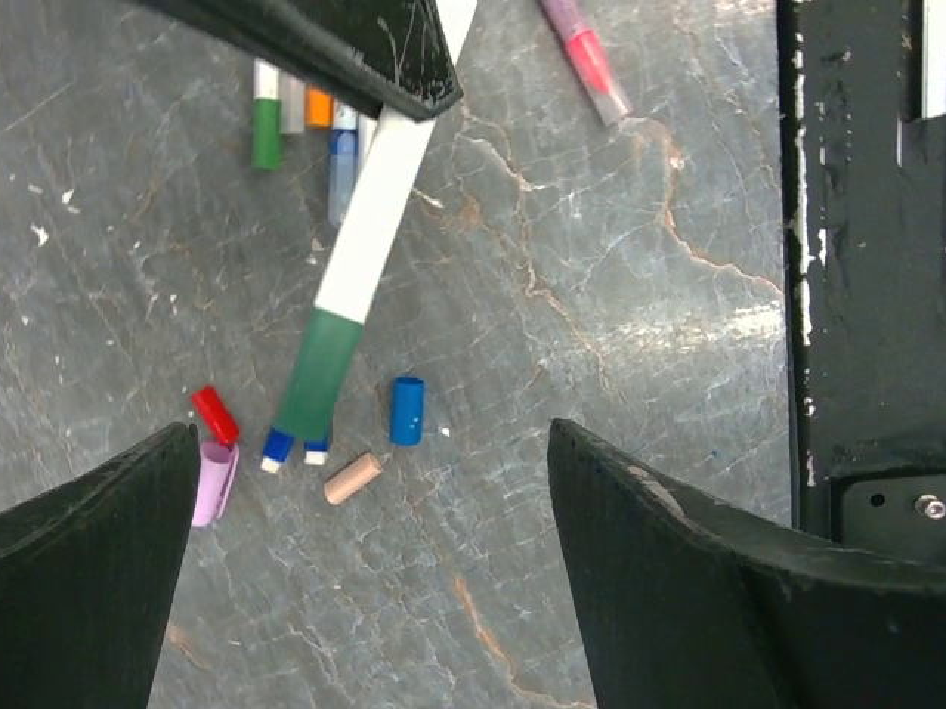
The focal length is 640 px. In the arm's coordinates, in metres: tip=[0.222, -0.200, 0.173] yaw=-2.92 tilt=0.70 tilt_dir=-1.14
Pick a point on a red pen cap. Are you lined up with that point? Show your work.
Red pen cap: pixel (206, 399)
Going straight down, the gripper lands at: (431, 327)
Gap right in the image: about -0.113 m
Gap up in the image: about -0.039 m
Image right, in the arm's axes = (cos(yaw), sin(yaw)) = (cos(-2.92), sin(-2.92)) = (-0.976, -0.220)
Image up, in the arm's axes = (-sin(yaw), cos(yaw)) = (0.220, -0.976)
Move = gap right * image right + gap up * image up = -0.113 * (-0.976, -0.220) + (-0.039) * (0.220, -0.976) = (0.102, 0.063) m
Target = tip + move = (0.222, -0.200) + (0.102, 0.063) = (0.324, -0.137) m
Distance to move = sqrt(0.102^2 + 0.063^2) = 0.120 m
Lined up (within 0.02 m)? 0.120 >= 0.02, so no
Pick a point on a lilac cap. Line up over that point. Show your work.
Lilac cap: pixel (219, 458)
Going straight down, the gripper lands at: (431, 327)
Gap right in the image: about -0.104 m
Gap up in the image: about -0.066 m
Image right, in the arm's axes = (cos(yaw), sin(yaw)) = (cos(-2.92), sin(-2.92)) = (-0.976, -0.220)
Image up, in the arm's axes = (-sin(yaw), cos(yaw)) = (0.220, -0.976)
Move = gap right * image right + gap up * image up = -0.104 * (-0.976, -0.220) + (-0.066) * (0.220, -0.976) = (0.087, 0.087) m
Target = tip + move = (0.222, -0.200) + (0.087, 0.087) = (0.309, -0.113) m
Distance to move = sqrt(0.087^2 + 0.087^2) = 0.123 m
Lined up before moving (within 0.02 m)? 0.123 >= 0.02, so no
